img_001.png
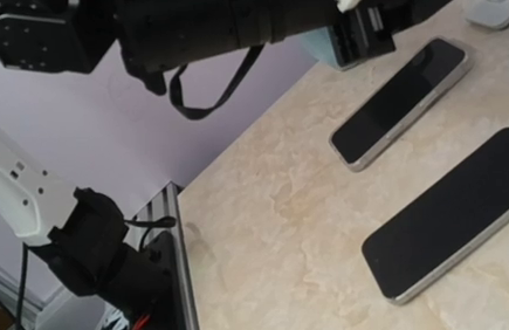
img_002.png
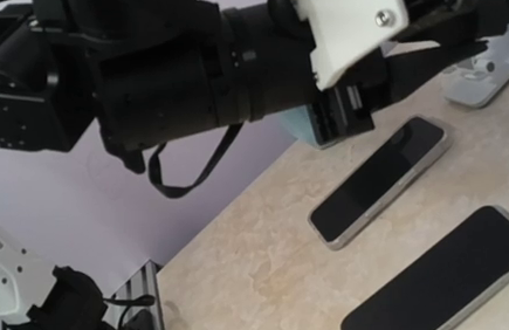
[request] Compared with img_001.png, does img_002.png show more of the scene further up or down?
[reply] up
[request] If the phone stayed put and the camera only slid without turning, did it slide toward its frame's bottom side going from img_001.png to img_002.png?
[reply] no
